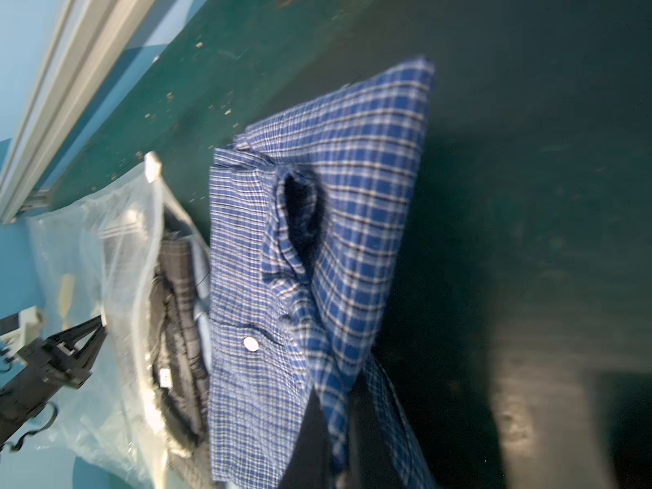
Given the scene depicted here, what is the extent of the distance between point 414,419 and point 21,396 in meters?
0.526

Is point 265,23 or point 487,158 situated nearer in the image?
point 487,158

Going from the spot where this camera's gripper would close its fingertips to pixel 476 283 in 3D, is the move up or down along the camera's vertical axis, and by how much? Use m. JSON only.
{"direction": "up", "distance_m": 0.029}

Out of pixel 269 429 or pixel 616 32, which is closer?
pixel 616 32

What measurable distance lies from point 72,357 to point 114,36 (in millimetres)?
446

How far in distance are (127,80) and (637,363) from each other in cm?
48.3

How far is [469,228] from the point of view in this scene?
14.8 cm

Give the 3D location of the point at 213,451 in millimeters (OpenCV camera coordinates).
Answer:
(-80, 137, 198)

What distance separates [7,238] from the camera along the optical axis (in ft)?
2.069

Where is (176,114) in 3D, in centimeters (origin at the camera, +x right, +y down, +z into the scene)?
(-15.8, -12.9, 28.7)

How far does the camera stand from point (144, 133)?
0.329 metres

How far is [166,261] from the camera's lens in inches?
10.94

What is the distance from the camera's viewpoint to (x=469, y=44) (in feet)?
0.443

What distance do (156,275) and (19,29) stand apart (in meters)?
0.240

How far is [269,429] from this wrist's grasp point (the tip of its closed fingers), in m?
0.096

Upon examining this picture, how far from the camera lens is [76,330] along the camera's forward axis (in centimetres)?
43.9

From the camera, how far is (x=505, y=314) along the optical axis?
0.145 meters

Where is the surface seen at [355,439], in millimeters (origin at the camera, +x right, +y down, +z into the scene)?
(7, 46, 71)

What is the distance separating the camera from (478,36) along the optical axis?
0.434 ft

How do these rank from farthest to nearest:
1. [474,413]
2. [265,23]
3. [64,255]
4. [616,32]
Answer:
1. [64,255]
2. [265,23]
3. [474,413]
4. [616,32]

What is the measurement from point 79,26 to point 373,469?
1.005ft

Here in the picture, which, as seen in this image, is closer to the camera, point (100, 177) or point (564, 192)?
point (564, 192)

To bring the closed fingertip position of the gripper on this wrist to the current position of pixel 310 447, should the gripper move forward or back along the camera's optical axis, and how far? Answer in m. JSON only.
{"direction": "back", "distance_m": 0.026}

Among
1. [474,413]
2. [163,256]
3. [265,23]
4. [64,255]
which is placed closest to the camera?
[474,413]

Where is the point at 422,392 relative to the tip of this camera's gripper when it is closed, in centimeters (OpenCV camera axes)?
(6.2, 4.0, 8.2)

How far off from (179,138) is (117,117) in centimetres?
15.5

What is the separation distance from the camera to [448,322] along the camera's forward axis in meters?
0.162
